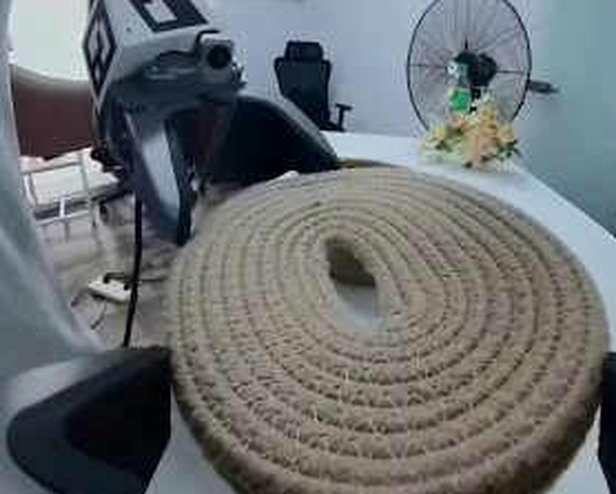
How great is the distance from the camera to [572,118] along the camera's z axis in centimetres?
165.0

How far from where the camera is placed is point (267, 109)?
0.805 feet

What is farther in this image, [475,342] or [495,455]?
[475,342]

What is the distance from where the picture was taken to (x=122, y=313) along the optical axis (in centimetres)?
142.0

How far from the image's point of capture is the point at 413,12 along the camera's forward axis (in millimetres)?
2130

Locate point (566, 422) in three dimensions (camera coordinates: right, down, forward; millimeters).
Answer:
(57, 44, 61)

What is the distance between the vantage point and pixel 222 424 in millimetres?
98

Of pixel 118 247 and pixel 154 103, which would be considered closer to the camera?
pixel 154 103

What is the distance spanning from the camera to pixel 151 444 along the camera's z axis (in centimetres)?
8.3

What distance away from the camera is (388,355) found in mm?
85

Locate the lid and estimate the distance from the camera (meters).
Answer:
[382,357], 0.085 meters

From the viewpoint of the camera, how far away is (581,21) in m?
1.345

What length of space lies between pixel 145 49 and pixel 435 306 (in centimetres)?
21.4

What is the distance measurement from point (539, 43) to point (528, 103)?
42.2 centimetres

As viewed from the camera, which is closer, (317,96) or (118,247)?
(118,247)

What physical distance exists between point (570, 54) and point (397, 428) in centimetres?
248.5

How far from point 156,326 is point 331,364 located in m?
1.475

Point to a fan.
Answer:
[468,78]

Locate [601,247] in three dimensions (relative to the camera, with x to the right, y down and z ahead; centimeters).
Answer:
(44.2, 1.6, 39.4)
